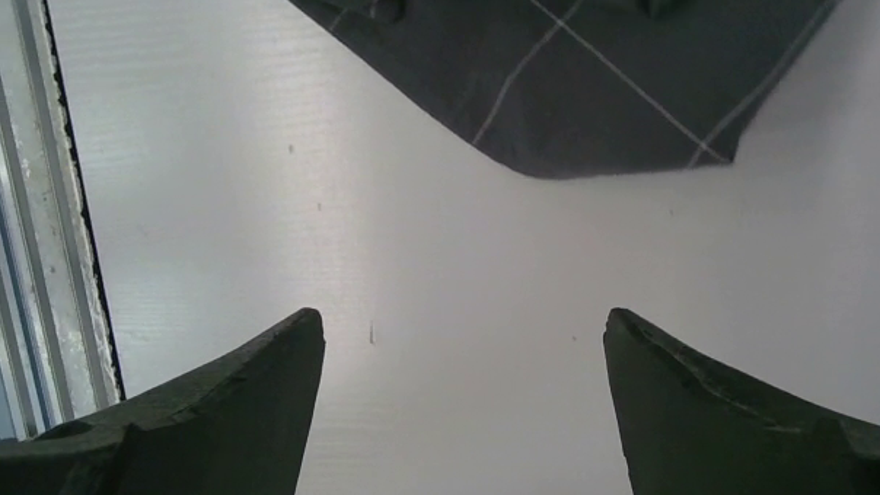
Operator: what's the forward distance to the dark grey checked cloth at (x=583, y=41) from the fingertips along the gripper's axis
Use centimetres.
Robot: ~15.9 cm
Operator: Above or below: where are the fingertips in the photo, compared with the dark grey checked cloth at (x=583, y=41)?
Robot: below
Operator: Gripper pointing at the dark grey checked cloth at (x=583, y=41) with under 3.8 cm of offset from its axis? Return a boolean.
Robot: false
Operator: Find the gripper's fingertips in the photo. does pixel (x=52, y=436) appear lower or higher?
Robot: lower
